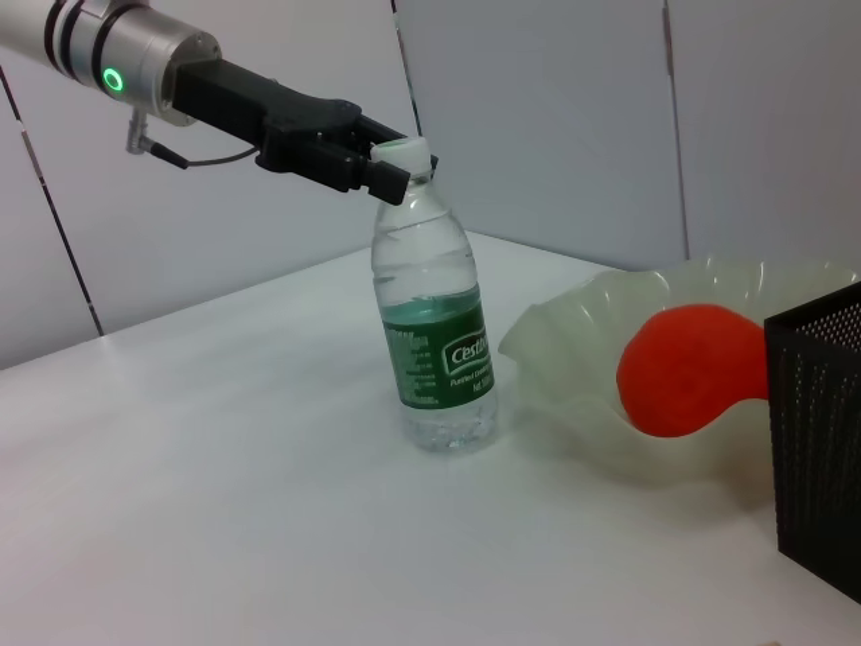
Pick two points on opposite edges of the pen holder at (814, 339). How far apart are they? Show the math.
Actual size ≈ 11.3 cm
Opposite edges: (813, 302), (813, 572)
Apparent size = 572 − 302 = 270 px
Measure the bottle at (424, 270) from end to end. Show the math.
Actual size ≈ 18.1 cm
Opposite edges: (398, 140), (460, 449)
Apparent size = √((460 − 398)² + (449 − 140)²) = 315 px
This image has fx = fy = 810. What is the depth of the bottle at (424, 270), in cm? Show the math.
Distance = focal length × actual size / apparent size = 810 × 18.1 / 315 = 46.5 cm
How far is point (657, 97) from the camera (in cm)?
61.7
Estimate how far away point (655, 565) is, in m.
0.36
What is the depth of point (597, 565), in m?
0.37
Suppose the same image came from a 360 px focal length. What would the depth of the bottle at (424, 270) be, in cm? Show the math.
Distance = focal length × actual size / apparent size = 360 × 18.1 / 315 = 20.7 cm
